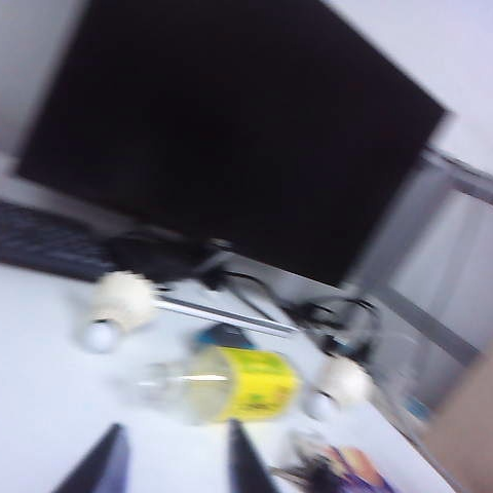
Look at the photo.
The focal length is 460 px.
Does the bottle seen at column 223, row 384 lie closer than 62 centimetres to the tips of the claw?
yes
